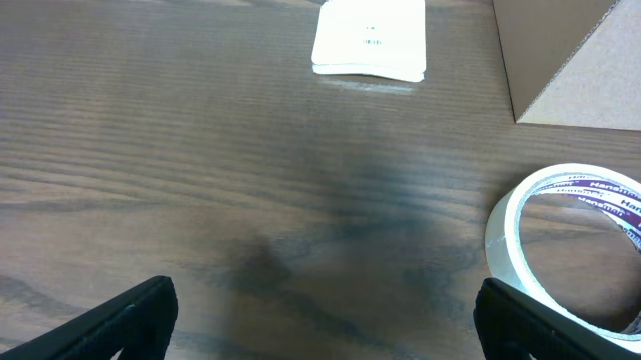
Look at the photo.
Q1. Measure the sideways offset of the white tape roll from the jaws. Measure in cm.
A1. 14.5 centimeters to the right.

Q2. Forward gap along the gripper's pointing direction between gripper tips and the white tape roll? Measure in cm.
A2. About 8.5 centimeters.

